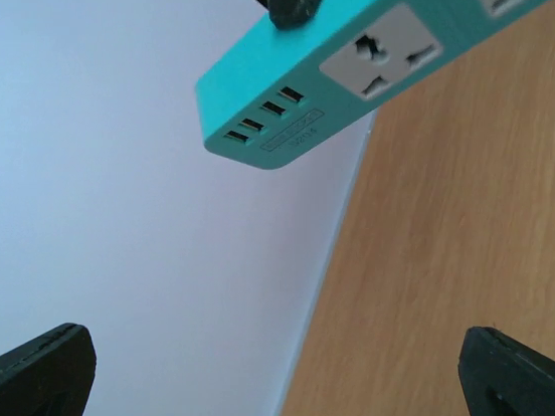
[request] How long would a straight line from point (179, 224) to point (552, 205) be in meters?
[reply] 0.433 m
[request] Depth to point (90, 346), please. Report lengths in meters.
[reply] 0.094 m
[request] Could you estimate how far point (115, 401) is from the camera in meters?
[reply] 0.490 m
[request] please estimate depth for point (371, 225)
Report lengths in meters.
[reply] 0.579 m
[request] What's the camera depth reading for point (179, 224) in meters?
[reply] 0.545 m
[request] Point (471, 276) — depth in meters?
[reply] 0.404 m
